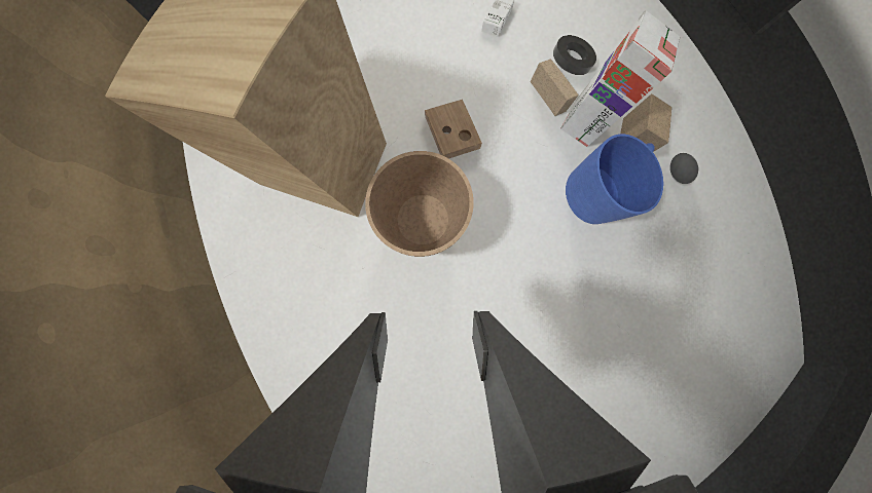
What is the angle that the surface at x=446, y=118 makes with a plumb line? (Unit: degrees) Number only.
90
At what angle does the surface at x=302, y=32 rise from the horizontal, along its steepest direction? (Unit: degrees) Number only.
90
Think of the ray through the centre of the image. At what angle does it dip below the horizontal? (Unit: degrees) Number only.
85
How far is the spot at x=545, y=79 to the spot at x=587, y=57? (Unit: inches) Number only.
3.9
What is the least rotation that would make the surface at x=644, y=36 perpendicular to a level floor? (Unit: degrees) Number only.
90
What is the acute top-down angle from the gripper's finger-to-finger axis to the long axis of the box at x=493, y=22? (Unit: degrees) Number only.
66
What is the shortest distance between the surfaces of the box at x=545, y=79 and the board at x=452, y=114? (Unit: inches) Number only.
4.0
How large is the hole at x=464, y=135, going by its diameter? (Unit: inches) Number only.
0.6
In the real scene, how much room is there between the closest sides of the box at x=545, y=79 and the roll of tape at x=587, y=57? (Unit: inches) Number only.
1.6
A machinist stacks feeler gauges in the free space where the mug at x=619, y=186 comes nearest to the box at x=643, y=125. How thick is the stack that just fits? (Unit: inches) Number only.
0.3
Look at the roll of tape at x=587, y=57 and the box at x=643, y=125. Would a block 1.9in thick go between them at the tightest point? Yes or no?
Yes
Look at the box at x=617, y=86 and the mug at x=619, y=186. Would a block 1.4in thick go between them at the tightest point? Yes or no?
No
